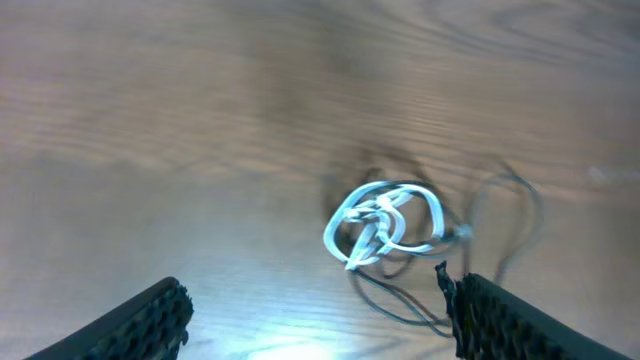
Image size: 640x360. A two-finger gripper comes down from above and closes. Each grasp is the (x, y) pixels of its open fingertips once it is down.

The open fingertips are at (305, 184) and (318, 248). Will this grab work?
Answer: No

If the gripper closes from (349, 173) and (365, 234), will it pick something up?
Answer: Yes

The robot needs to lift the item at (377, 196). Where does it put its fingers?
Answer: [[353, 183], [372, 244]]

